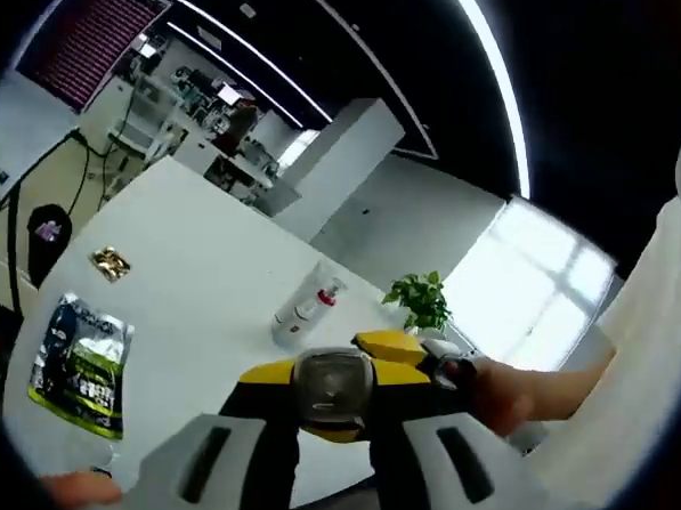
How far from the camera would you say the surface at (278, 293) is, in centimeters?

Its depth is about 63.8 centimeters.

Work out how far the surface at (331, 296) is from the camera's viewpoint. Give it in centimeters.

Depth: 48.2 centimeters.

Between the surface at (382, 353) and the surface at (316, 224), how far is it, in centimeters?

Straight line: 320.0 centimeters.

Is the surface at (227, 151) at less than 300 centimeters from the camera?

yes

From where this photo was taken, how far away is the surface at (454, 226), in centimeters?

Roughly 279.8 centimeters from the viewpoint.

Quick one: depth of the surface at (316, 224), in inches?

Looks like 129.1 inches.

